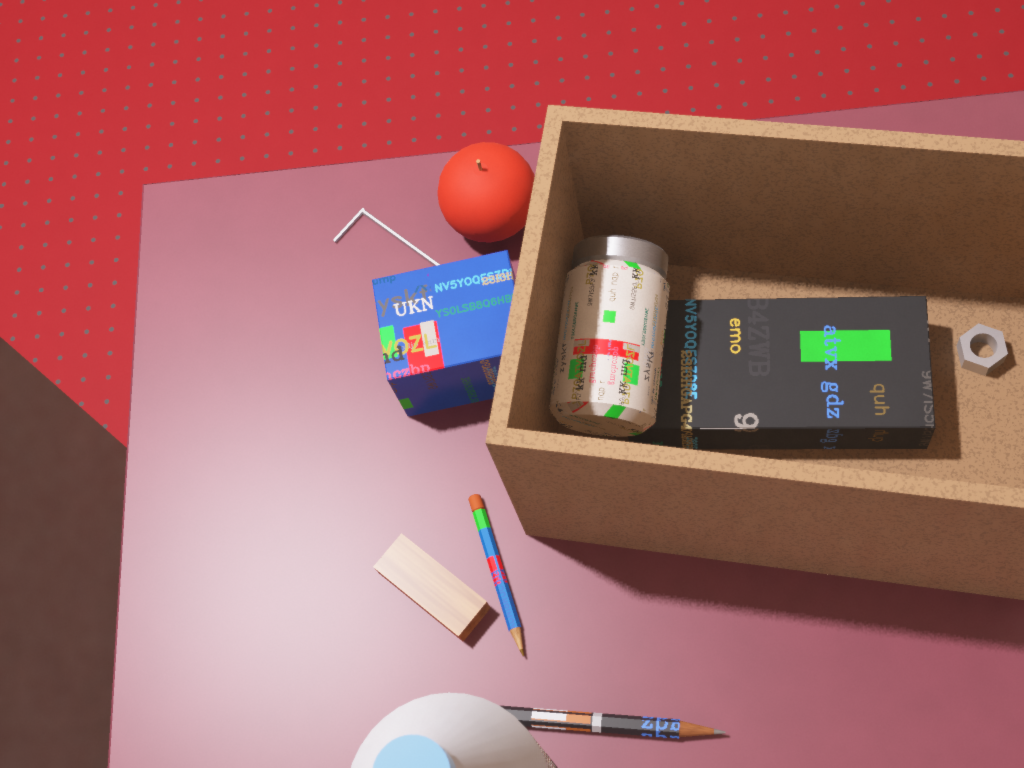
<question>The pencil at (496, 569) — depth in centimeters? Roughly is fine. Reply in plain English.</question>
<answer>Roughly 88 centimetres.</answer>
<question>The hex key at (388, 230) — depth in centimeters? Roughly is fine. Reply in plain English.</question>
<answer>Roughly 98 centimetres.</answer>
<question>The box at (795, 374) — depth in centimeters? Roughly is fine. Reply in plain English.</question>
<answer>Roughly 86 centimetres.</answer>
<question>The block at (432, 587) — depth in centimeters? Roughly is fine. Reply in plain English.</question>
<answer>Roughly 87 centimetres.</answer>
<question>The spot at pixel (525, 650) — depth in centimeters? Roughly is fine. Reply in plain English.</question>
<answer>Roughly 87 centimetres.</answer>
